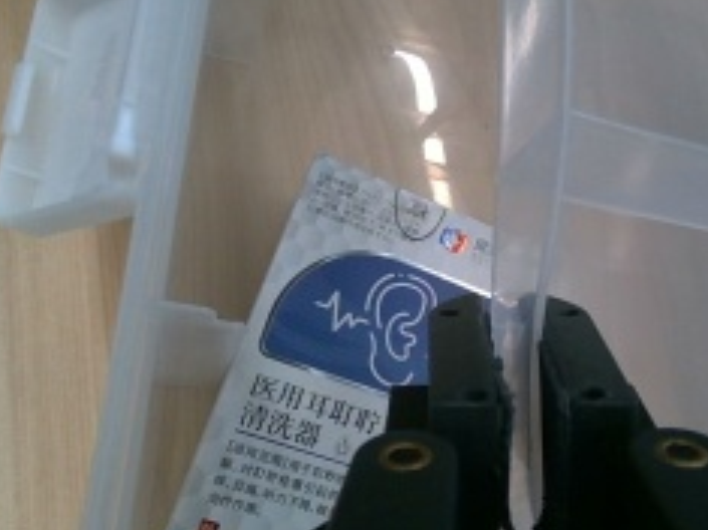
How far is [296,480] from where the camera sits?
0.731 ft

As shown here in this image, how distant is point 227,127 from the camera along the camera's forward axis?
0.817 feet

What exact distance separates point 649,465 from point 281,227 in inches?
7.53

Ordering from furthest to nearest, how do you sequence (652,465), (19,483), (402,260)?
(402,260)
(19,483)
(652,465)

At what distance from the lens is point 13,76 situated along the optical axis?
22.9 cm

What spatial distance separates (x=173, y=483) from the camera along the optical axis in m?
0.215

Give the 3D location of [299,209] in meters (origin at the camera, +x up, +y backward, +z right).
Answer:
(0.020, -0.246, -0.019)

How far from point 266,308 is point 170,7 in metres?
0.101

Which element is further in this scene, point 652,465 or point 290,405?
point 290,405

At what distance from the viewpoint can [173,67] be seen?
0.172m

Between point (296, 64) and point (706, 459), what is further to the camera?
point (296, 64)

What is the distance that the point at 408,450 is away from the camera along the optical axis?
0.238 feet

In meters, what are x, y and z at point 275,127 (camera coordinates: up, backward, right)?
(0.051, -0.254, -0.028)

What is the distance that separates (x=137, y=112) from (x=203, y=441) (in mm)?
107

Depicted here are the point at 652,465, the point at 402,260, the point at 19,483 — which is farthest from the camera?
the point at 402,260

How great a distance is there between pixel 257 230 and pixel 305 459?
0.082 m

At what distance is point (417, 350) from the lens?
0.798ft

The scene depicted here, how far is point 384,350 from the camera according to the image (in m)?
0.241

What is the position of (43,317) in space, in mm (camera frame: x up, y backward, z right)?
(-17, -215, -94)

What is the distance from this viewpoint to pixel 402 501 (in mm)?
63

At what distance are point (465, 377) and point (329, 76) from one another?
0.205m

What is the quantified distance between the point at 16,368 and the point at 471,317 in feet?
0.516
